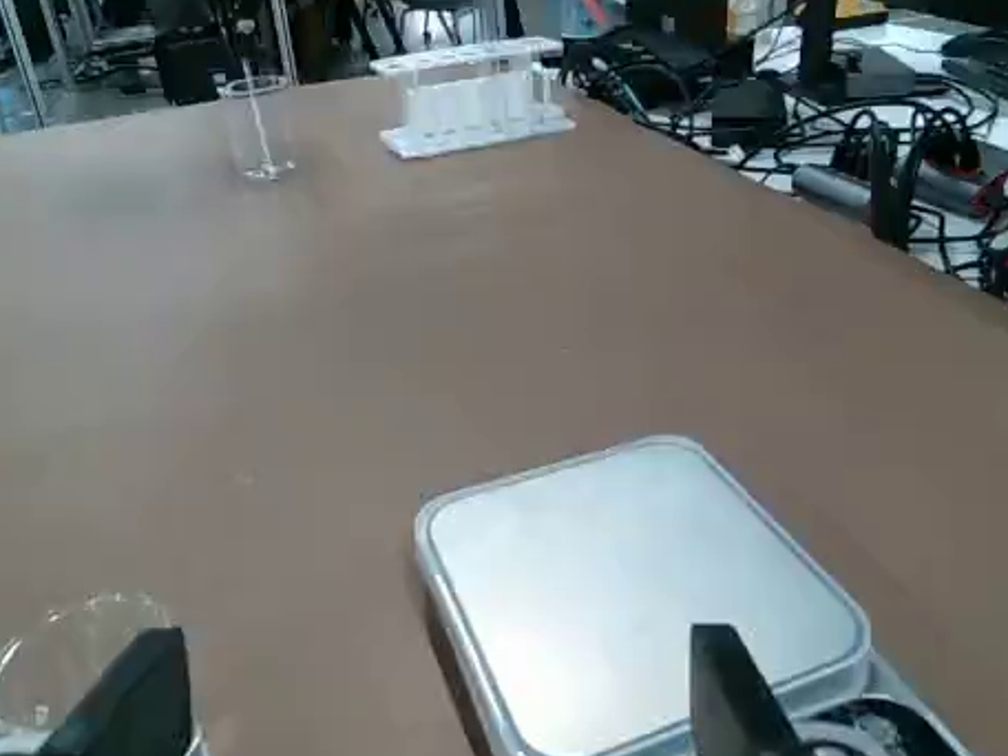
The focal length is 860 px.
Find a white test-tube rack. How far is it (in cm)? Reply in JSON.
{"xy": [487, 105], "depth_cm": 100.3}
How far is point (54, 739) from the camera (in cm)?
10.8
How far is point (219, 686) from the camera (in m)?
0.350
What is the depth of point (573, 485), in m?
0.387
